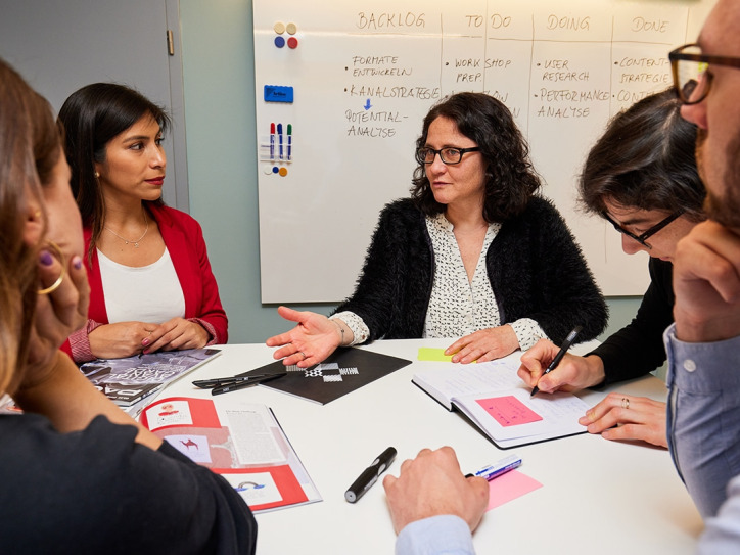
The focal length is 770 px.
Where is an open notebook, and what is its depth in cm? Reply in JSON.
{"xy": [502, 401], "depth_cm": 125.3}
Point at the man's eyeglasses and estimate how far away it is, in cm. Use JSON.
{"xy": [648, 232], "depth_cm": 127.0}
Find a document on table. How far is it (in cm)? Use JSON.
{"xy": [235, 448], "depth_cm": 111.1}
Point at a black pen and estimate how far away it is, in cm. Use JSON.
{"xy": [226, 380], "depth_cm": 133.5}
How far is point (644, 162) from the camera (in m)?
1.208
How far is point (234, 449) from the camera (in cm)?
110.8
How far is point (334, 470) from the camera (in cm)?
107.5
